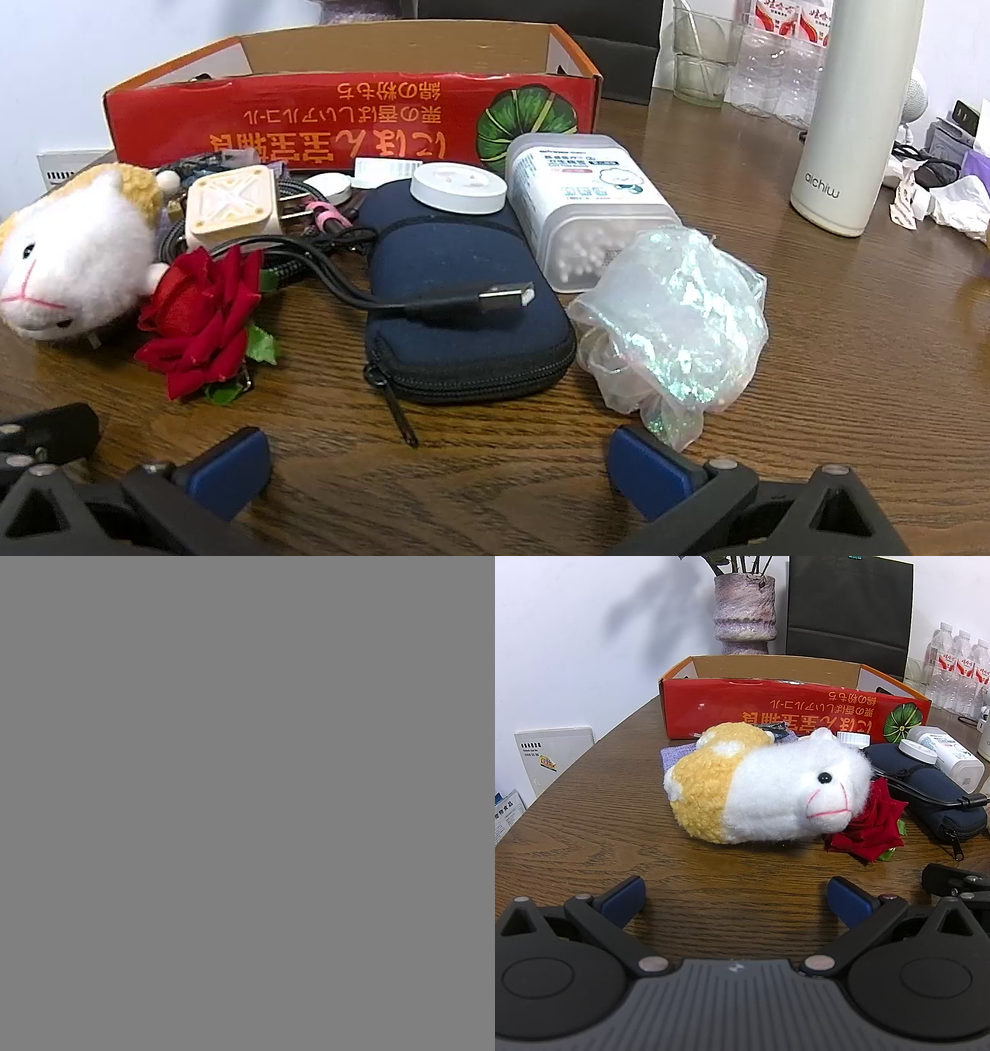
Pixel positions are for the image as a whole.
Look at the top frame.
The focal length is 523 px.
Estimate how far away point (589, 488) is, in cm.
14.2
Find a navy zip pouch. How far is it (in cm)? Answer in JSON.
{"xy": [468, 324], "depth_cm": 15.7}
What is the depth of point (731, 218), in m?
0.278
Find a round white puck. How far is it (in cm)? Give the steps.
Location: (459, 188)
Opposite edges: (409, 182), (504, 193)
Size in pixels = √((504 − 409)² + (193 − 182)²) = 96 px
Actual size ≈ 3.8 cm
Distance = focal length × actual size ÷ size in pixels = 523 × 3.8 ÷ 96 = 20.7 cm
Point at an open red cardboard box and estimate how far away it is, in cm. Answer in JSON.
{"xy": [315, 127], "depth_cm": 28.6}
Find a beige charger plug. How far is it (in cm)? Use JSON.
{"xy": [233, 212], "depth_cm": 20.6}
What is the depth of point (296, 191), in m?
0.242
